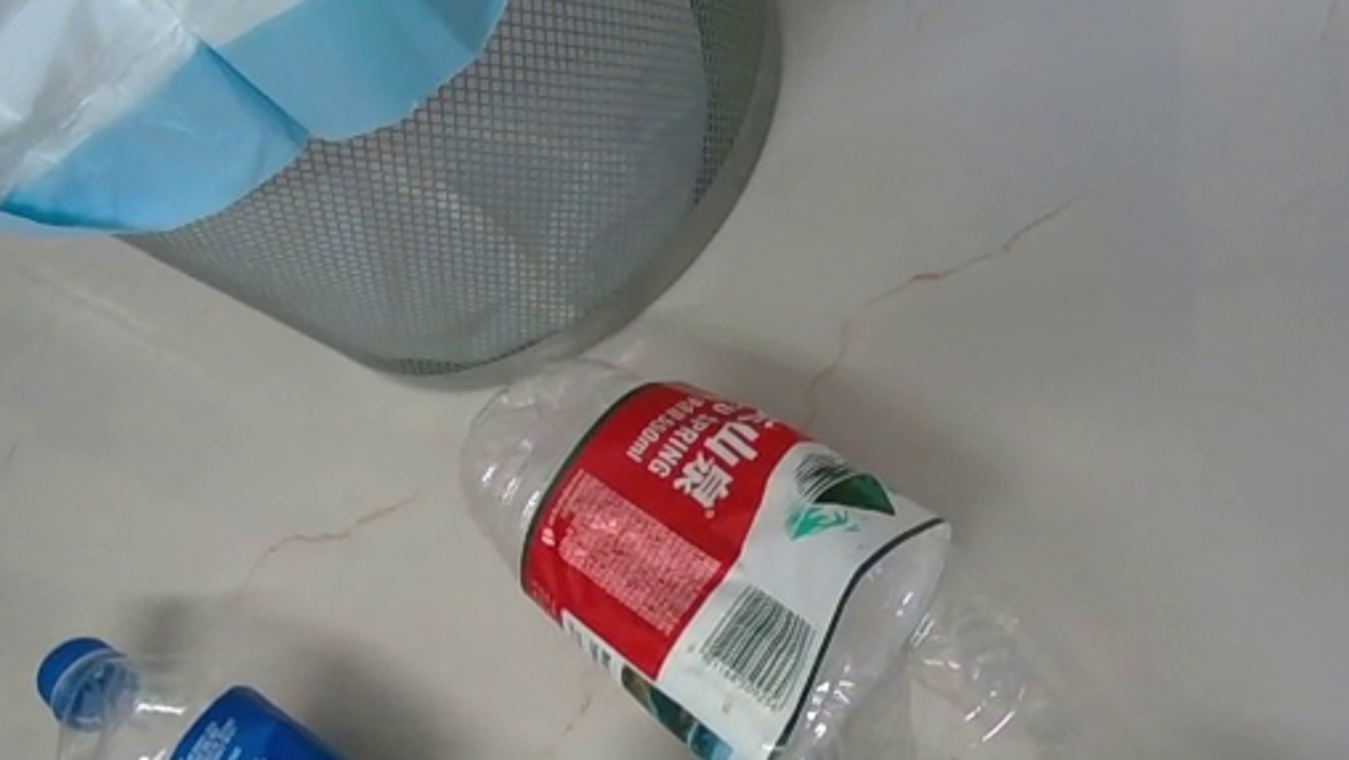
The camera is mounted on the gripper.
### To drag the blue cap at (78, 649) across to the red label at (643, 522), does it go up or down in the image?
up

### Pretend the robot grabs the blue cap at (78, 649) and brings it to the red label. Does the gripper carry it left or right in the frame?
right

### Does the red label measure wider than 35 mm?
yes

